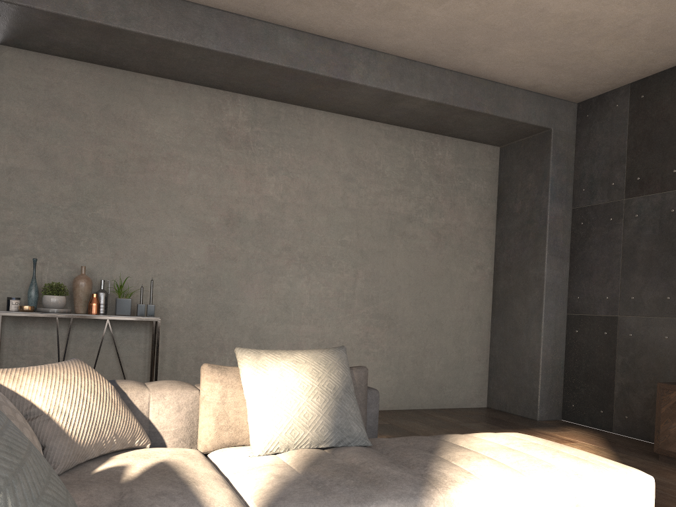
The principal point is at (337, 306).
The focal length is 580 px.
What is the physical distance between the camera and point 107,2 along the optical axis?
387cm

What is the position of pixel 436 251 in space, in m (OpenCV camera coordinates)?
(0.99, -0.55, 5.86)

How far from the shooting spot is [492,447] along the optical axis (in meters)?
2.54

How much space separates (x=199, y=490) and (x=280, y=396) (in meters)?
0.63

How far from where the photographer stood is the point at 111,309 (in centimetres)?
460

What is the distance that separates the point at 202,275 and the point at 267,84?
5.43 feet

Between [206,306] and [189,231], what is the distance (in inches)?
25.3

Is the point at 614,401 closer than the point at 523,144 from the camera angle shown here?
Yes

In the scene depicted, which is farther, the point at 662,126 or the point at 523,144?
the point at 523,144

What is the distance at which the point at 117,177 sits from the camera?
15.1 feet

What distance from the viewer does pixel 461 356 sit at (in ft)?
19.7

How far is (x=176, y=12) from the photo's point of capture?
4051 millimetres

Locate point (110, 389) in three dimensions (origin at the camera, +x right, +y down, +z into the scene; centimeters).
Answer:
(-88, 32, 225)

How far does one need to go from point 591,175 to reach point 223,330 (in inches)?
144

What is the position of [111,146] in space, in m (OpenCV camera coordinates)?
(-1.78, -1.26, 4.58)

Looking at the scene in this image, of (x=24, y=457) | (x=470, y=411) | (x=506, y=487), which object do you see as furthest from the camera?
(x=470, y=411)

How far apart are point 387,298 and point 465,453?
3.31 m

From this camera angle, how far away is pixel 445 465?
2.23 meters

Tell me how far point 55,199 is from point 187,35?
5.18 ft

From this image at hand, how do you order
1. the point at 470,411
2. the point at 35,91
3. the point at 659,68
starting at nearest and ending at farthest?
1. the point at 35,91
2. the point at 659,68
3. the point at 470,411

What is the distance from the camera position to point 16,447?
1.05 metres

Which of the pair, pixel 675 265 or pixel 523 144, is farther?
pixel 523 144

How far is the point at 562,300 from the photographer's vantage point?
18.3ft
